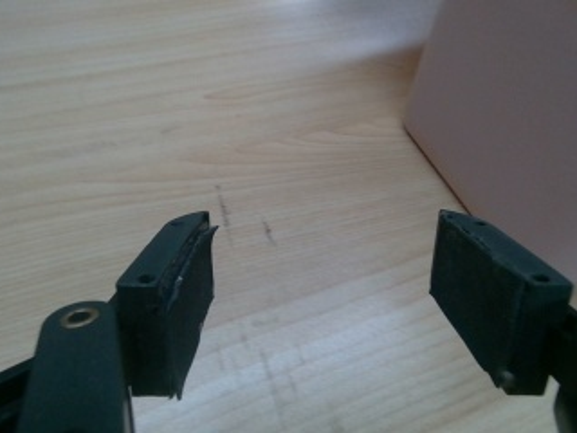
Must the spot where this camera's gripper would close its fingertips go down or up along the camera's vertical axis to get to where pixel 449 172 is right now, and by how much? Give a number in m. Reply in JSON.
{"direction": "up", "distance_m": 0.034}

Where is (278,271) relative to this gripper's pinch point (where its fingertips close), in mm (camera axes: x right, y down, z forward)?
(-13, 21, 89)

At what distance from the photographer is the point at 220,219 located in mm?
219

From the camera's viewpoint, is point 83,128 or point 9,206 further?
point 83,128

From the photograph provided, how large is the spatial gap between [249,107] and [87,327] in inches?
8.98

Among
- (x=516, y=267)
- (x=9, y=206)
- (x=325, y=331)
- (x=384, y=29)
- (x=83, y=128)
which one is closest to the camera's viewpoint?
(x=516, y=267)

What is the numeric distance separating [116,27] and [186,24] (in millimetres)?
57

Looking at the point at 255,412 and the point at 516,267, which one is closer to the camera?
the point at 516,267

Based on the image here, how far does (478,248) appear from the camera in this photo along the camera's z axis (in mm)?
82

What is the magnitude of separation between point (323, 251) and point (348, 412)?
78mm

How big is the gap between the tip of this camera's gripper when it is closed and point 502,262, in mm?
51

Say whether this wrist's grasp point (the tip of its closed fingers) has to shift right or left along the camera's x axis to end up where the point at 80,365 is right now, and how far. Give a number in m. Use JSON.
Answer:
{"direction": "left", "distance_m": 0.038}

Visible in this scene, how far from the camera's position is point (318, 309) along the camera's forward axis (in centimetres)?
19.2

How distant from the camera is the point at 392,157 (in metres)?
0.251

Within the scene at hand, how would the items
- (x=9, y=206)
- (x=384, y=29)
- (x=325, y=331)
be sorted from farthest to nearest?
(x=384, y=29) → (x=9, y=206) → (x=325, y=331)

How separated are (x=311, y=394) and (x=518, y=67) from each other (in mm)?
173

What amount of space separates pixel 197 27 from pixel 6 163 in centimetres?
18.1

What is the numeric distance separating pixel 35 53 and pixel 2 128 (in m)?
0.082

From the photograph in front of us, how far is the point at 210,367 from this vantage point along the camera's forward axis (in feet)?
0.572

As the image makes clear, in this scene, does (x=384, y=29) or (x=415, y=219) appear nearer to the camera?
(x=415, y=219)

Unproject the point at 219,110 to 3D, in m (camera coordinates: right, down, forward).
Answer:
(-0.048, -0.072, 0.268)

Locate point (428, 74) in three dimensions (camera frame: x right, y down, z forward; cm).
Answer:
(8.2, -8.3, 23.1)

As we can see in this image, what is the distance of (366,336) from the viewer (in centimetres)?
18.6

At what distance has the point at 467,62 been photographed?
201 millimetres

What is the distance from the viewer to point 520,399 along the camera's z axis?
173mm

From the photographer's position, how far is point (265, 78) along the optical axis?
290mm

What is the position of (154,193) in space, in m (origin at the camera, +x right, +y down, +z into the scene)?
(-0.078, -0.013, 0.226)
